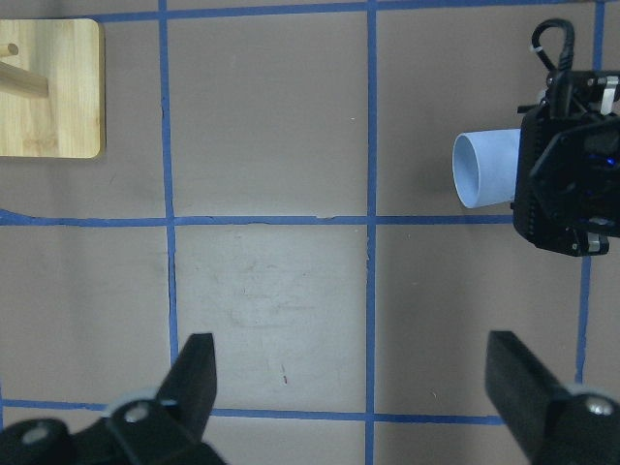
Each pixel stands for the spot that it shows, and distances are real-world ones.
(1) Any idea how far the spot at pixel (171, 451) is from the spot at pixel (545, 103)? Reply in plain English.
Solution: The real-world distance between the spot at pixel (171, 451) and the spot at pixel (545, 103) is approximately 315 mm.
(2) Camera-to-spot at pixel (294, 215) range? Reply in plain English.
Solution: The spot at pixel (294, 215) lies at roughly 530 mm from the camera.
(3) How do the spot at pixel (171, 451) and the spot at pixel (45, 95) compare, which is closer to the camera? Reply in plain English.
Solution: Of the spot at pixel (45, 95) and the spot at pixel (171, 451), the one nearer the lens is the spot at pixel (171, 451).
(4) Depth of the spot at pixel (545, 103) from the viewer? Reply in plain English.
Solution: Looking through the camera, the spot at pixel (545, 103) is about 306 mm away.
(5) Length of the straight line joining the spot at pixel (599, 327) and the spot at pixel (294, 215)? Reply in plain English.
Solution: The spot at pixel (599, 327) and the spot at pixel (294, 215) are 371 mm apart.
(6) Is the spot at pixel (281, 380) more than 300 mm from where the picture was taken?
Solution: Yes
